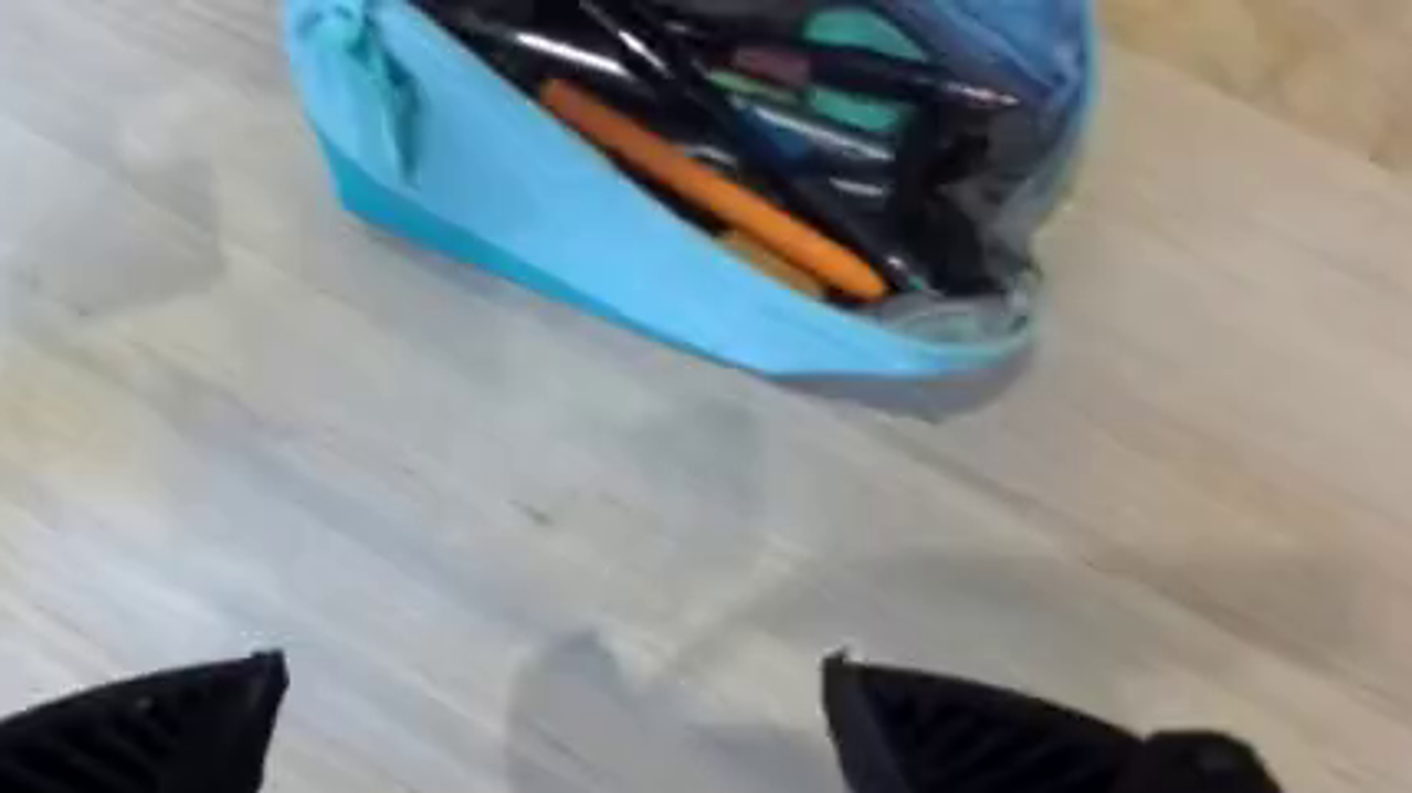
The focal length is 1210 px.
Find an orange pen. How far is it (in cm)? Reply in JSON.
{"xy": [722, 199], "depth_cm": 34.6}
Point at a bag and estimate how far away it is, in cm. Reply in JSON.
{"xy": [594, 278], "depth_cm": 36.2}
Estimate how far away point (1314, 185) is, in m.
0.35
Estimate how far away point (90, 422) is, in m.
0.44
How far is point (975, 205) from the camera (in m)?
0.35
